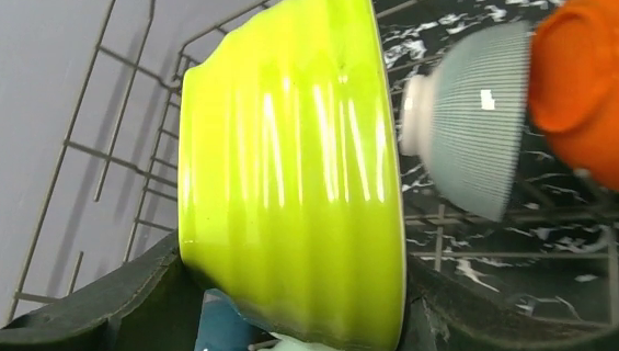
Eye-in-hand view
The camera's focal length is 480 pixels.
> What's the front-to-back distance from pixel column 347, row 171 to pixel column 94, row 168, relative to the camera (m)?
0.307
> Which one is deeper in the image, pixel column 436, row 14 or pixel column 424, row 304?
pixel column 436, row 14
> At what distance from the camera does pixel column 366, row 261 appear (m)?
0.093
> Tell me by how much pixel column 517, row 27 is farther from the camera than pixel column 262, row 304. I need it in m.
0.137
